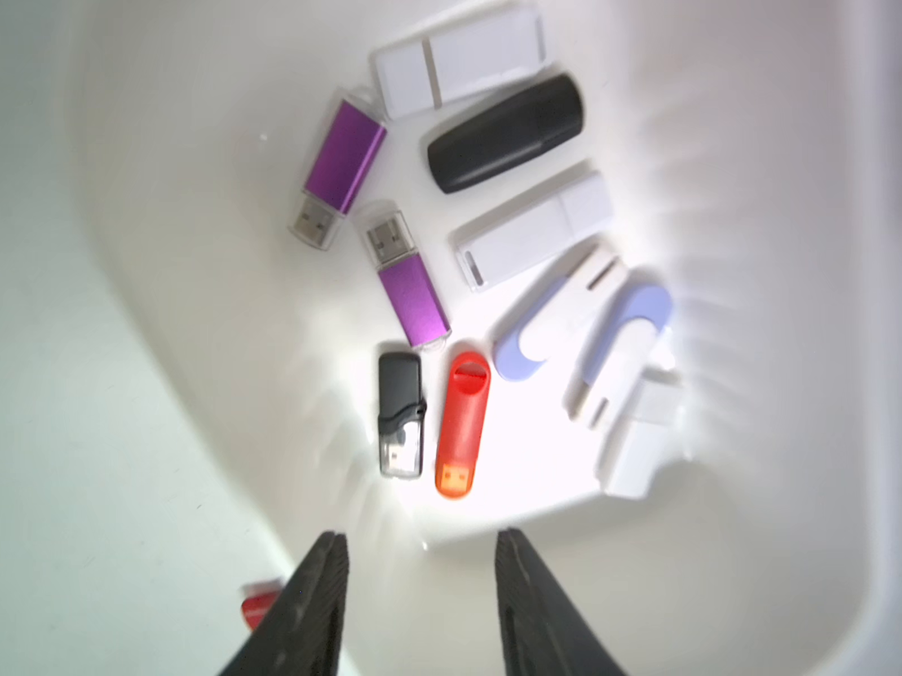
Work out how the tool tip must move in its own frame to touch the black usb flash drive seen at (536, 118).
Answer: 0.036 m to the right, 0.091 m up, 0.078 m forward
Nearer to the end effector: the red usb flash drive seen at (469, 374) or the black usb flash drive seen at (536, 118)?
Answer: the red usb flash drive
